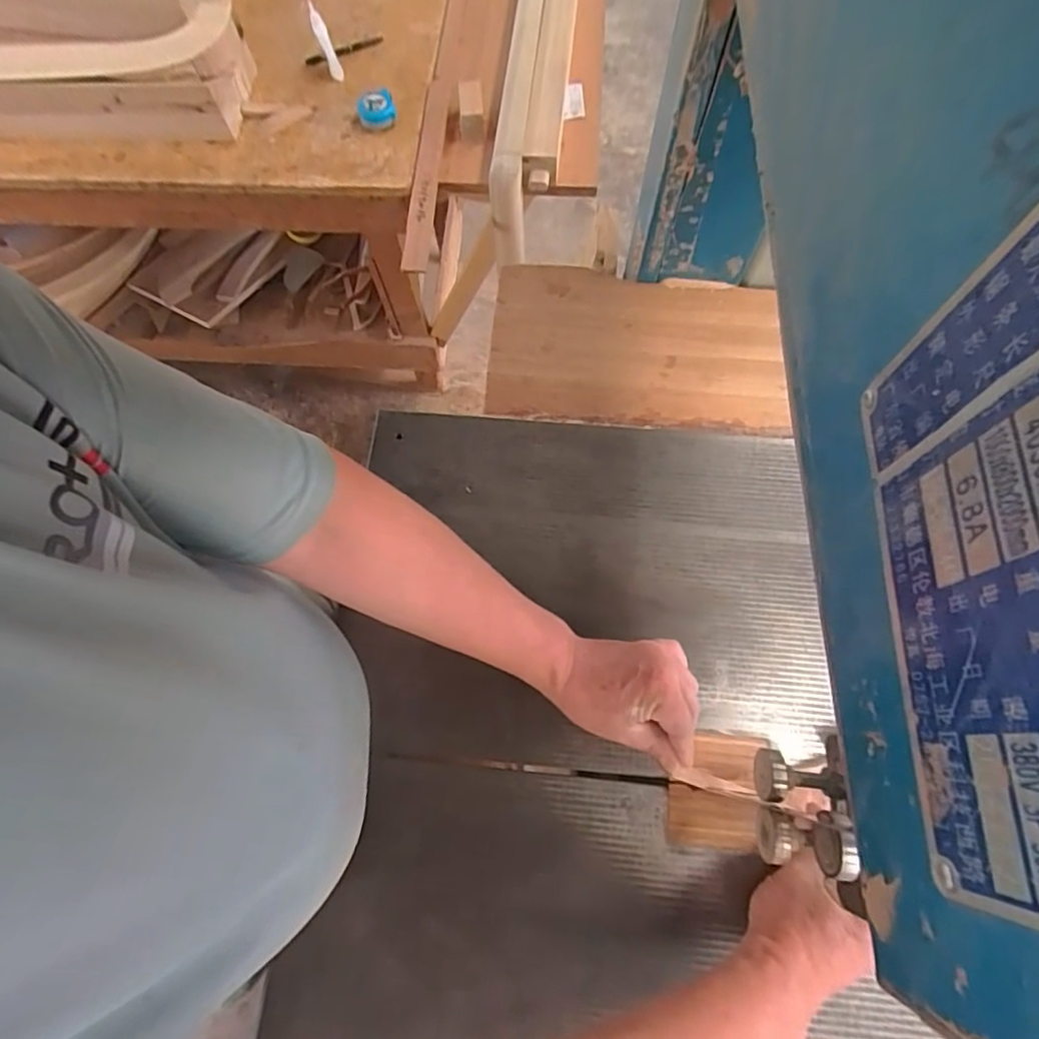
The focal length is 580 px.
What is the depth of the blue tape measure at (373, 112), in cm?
91.0
